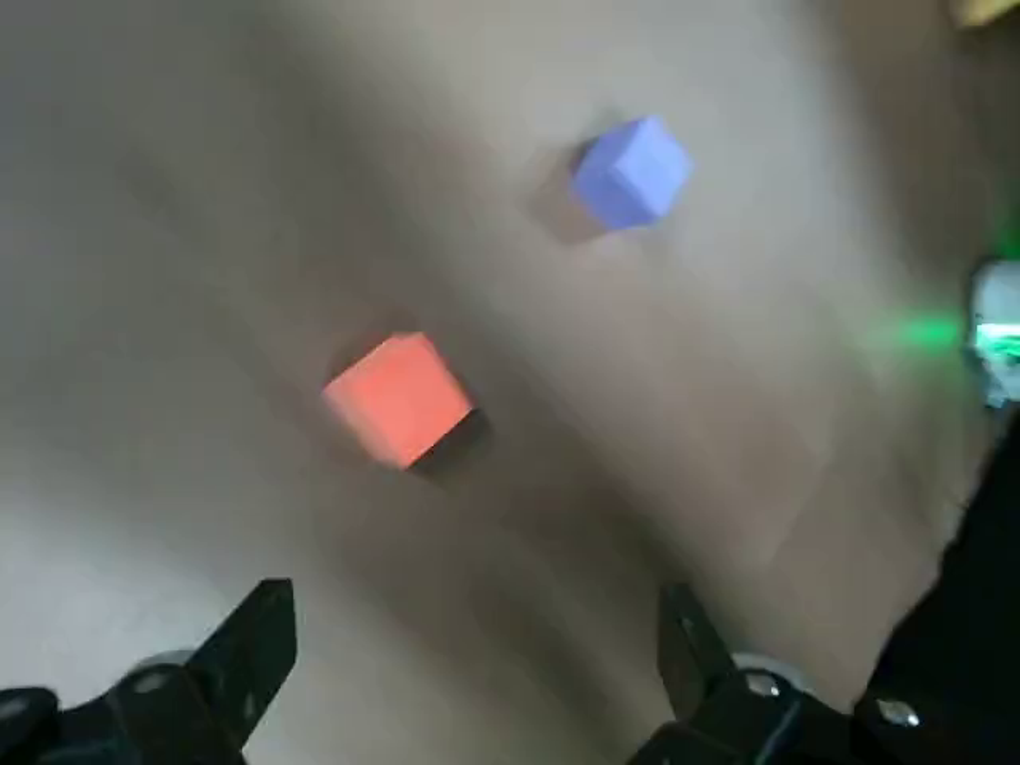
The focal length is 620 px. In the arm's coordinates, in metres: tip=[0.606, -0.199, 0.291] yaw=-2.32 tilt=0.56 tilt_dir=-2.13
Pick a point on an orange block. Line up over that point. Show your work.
Orange block: pixel (399, 397)
Spot straight below the gripper: (275, 459)
Offset right in the picture ≈ 0.063 m
Offset up in the picture ≈ 0.041 m
Picture right, in the arm's axes = (cos(yaw), sin(yaw)) = (cos(-2.32), sin(-2.32)) = (-0.681, -0.732)
Picture up, in the arm's axes = (-sin(yaw), cos(yaw)) = (0.732, -0.681)
Move = offset right * picture right + offset up * picture up = 0.063 * (-0.681, -0.732) + 0.041 * (0.732, -0.681) = (-0.013, -0.074) m
Goal = tip + move = (0.606, -0.199) + (-0.013, -0.074) = (0.593, -0.273) m
Length of the move = sqrt((-0.013)^2 + (-0.074)^2) = 0.075 m
Lined up before the move (within 0.02 m)? 0.075 >= 0.02, so no
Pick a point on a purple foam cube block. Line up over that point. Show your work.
Purple foam cube block: pixel (631, 174)
Spot straight below the gripper: (275, 459)
Offset right in the picture ≈ 0.248 m
Offset up in the picture ≈ 0.206 m
Picture right, in the arm's axes = (cos(yaw), sin(yaw)) = (cos(-2.32), sin(-2.32)) = (-0.681, -0.732)
Picture up, in the arm's axes = (-sin(yaw), cos(yaw)) = (0.732, -0.681)
Move = offset right * picture right + offset up * picture up = 0.248 * (-0.681, -0.732) + 0.206 * (0.732, -0.681) = (-0.018, -0.322) m
Goal = tip + move = (0.606, -0.199) + (-0.018, -0.322) = (0.588, -0.521) m
Length of the move = sqrt((-0.018)^2 + (-0.322)^2) = 0.323 m
Lined up before the move (within 0.02 m)? 0.323 >= 0.02, so no
